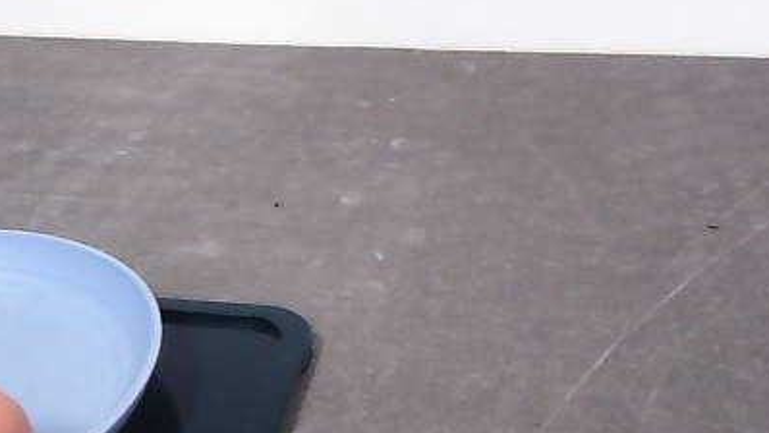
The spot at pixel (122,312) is 2.2 centimetres above the table.
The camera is 21.2 centimetres above the table.
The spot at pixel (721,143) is 0.0 centimetres above the table.
